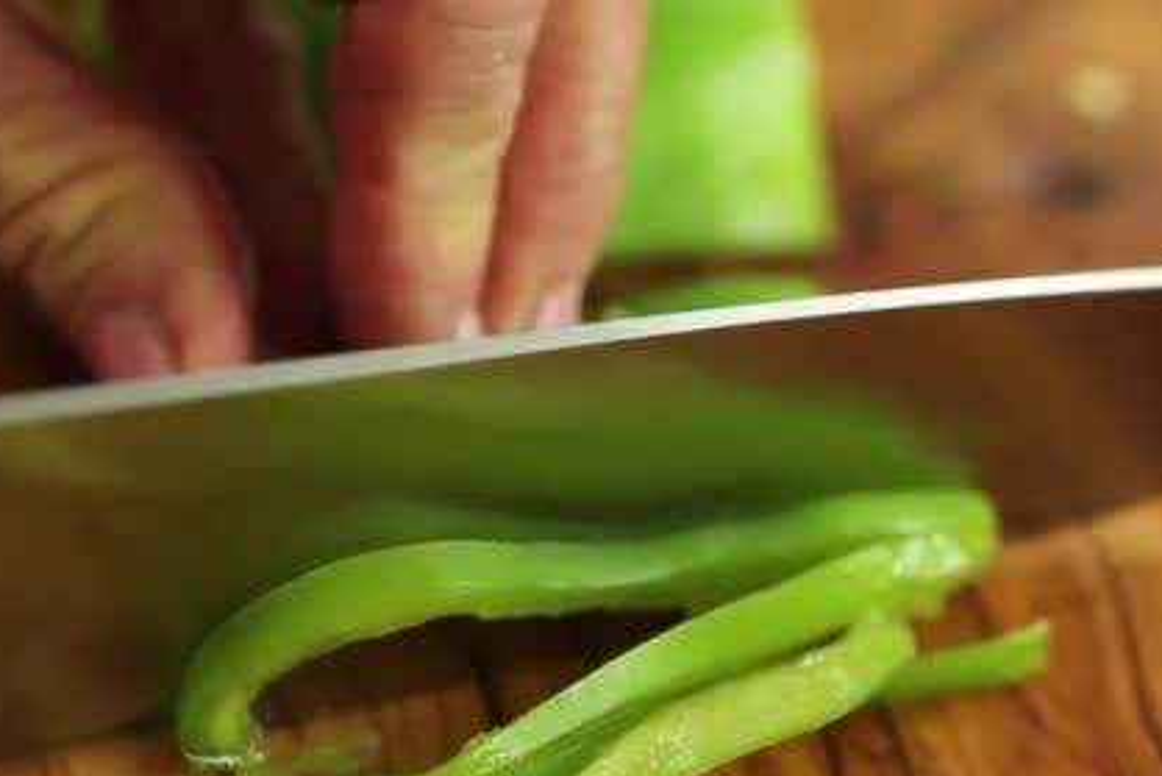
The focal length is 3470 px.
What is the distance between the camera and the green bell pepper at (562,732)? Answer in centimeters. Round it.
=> around 33 centimeters
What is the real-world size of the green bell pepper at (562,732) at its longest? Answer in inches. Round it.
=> around 3 inches
